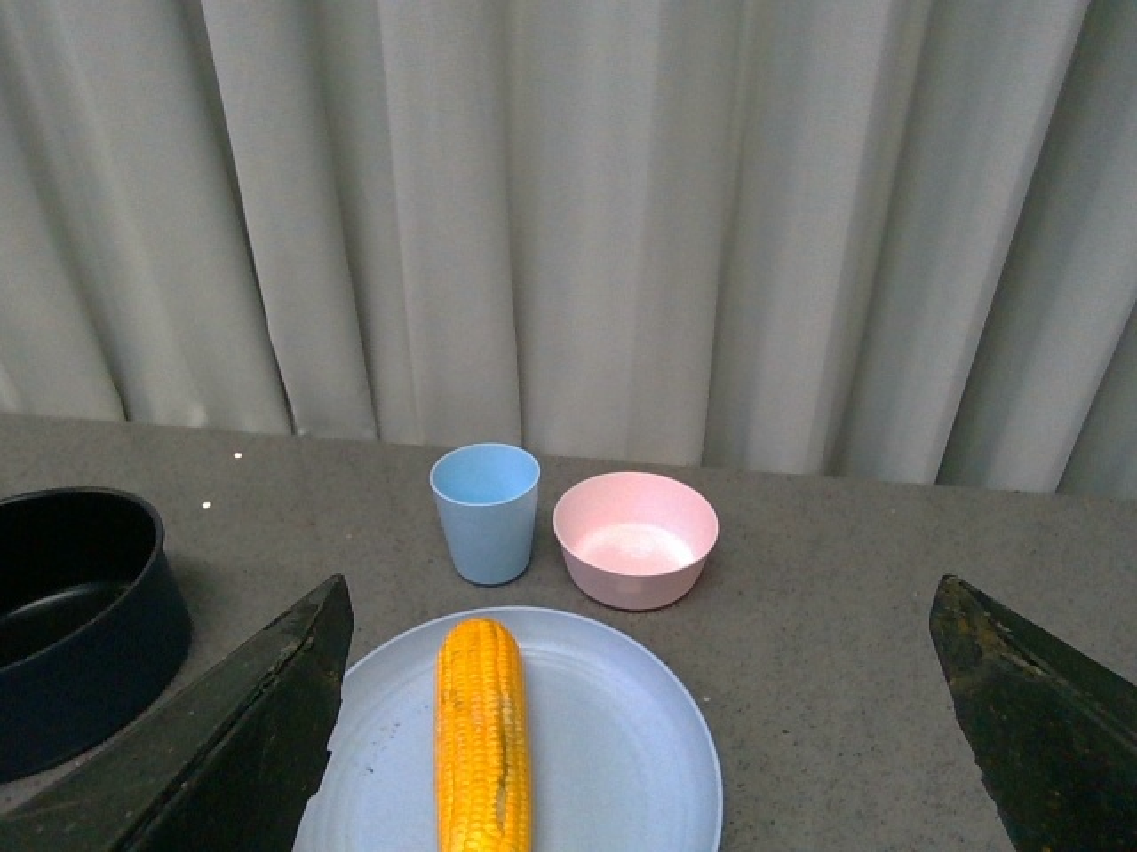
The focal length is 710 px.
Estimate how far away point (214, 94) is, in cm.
55.8
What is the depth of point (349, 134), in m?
0.563
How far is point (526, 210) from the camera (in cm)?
57.3
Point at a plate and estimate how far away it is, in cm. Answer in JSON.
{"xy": [626, 758], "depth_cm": 38.9}
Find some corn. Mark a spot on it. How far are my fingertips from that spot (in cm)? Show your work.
Where the fingertips would meet: pixel (624, 593), depth ≈ 10.0 cm
Corn: pixel (480, 693), depth ≈ 37.0 cm
Forward = object depth - fingertip depth = 37.0 - 10.0 = 27.0 cm
Right of the fingertips ≈ -5.4 cm
Down from the fingertips ≈ 11.3 cm
Straight-line distance = √(forward² + right² + down²) = √(27.0² + (-5.4)² + 11.3²) = 29.8 cm
